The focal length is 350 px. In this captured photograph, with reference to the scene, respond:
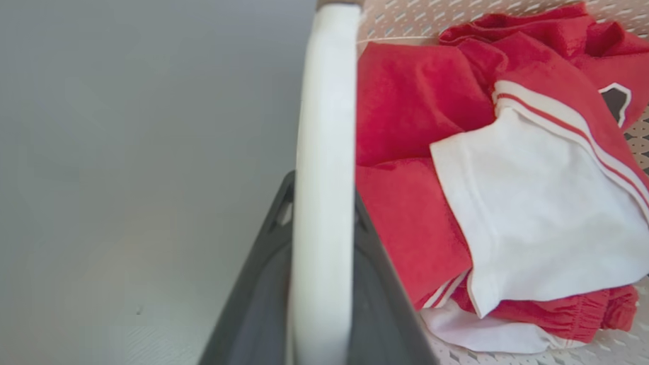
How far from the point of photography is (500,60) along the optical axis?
170mm

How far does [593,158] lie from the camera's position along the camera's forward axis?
16.6 centimetres

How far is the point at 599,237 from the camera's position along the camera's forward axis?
179 millimetres

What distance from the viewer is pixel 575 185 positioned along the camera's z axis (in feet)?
0.55

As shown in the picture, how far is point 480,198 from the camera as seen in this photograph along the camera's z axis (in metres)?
0.16

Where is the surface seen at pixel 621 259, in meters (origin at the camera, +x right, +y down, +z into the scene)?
(0.156, 0.041, 0.185)

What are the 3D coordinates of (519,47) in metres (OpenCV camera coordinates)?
(0.097, -0.067, 0.170)

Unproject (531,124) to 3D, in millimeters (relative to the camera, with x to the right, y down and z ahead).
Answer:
(94, -26, 159)

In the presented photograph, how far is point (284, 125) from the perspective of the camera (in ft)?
0.84

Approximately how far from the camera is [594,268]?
184mm

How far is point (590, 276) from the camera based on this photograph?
0.18 meters

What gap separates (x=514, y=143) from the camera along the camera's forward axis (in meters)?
0.16
